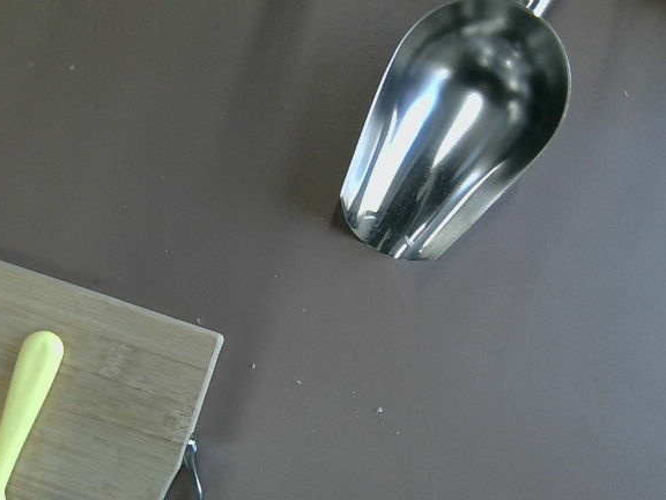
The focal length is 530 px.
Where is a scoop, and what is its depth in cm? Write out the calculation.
Pixel: (472, 98)
Edges: (380, 83), (532, 160)
Size in the image = √((532 - 380)² + (160 - 83)²) = 170 px
Real size ≈ 9.4 cm
Distance from the camera = focal length · real size / size in the image = 530 · 9.4 / 170 = 29.3 cm
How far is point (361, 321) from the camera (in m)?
0.33
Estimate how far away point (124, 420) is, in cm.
30.5
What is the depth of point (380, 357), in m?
0.33
